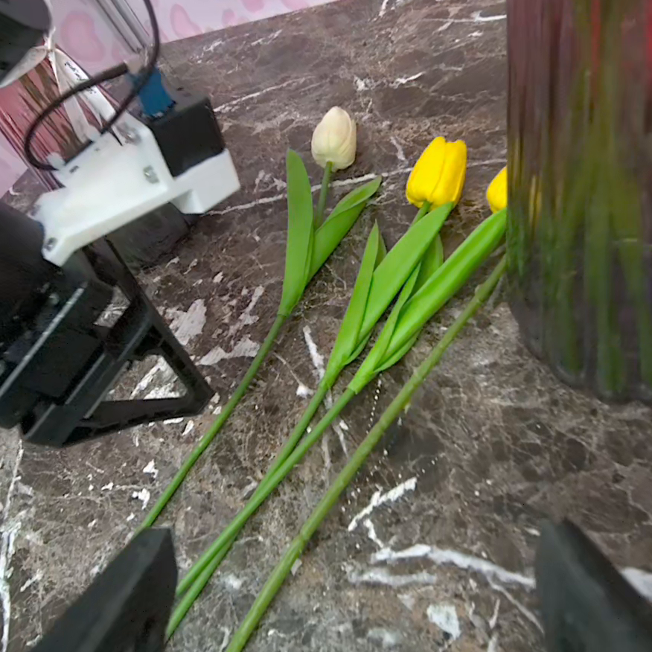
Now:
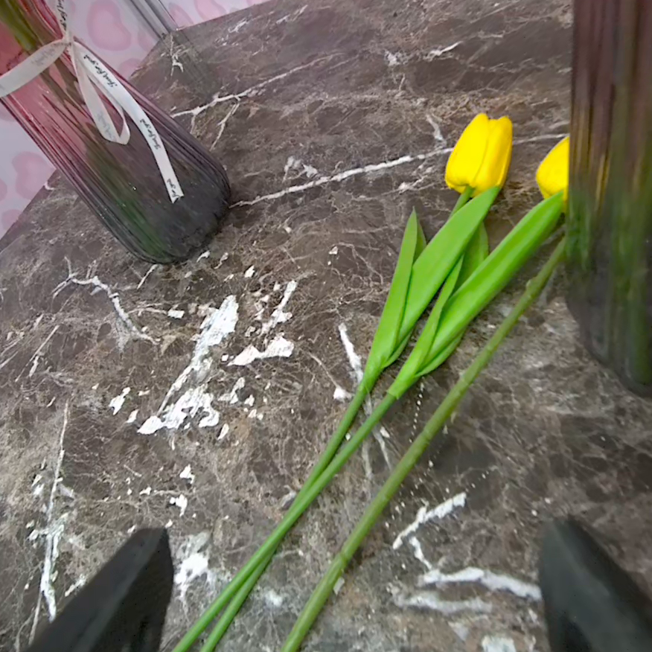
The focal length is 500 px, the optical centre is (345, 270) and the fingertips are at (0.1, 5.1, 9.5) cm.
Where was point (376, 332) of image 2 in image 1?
[338, 333]
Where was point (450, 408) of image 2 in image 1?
[404, 401]
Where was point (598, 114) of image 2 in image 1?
[527, 142]
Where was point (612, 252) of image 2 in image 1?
[543, 261]
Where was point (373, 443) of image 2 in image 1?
[332, 435]
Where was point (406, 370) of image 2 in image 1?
[365, 367]
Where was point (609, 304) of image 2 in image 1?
[543, 306]
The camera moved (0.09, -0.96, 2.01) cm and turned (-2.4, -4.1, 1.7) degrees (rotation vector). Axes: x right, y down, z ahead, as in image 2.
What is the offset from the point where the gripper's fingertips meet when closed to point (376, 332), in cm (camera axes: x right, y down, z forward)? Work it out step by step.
Match in image 1: (338, 333)
Lens distortion: small
Without the rotation = (338, 333) rotated by (2.4, 4.1, -1.7) degrees = (375, 312)
Parallax in y = 312 - 332 = -20 px
Pixels from centre = 312 - 270 = 42 px
Depth = (focal length * move down - pixels from centre * move ahead) / parallax = (500 * (-0.96) - 42 * 2.01) / (-20) = (-480 - 84.42) / (-20) = -564.42 / (-20) = 28.2 cm
Right of the camera: about 1.7 cm
Down from the camera: about 3.2 cm
Offset = (right, down, depth) - fingertips = (1.7, 3.2, 28.2) - (0.1, 5.1, 9.5) = (1.6, -1.9, 18.7) cm
Between the fingers? no
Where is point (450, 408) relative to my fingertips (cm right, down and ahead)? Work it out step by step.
Match in image 1: (404, 401)
Lens distortion: small
Without the rotation = (404, 401) rotated by (2.4, 4.1, -1.7) degrees = (443, 378)
Parallax in y = 378 - 408 = -30 px
Pixels from centre = 378 - 270 = 108 px
Depth = (focal length * move down - pixels from centre * move ahead) / parallax = (500 * (-0.96) - 108 * 2.01) / (-30) = (-480 - 217.08) / (-30) = -697.08 / (-30) = 23.2 cm
Right of the camera: about 4.9 cm
Down from the camera: about 5.9 cm
Offset = (right, down, depth) - fingertips = (4.9, 5.9, 23.2) - (0.1, 5.1, 9.5) = (4.8, 0.8, 13.7) cm
Between the fingers? no
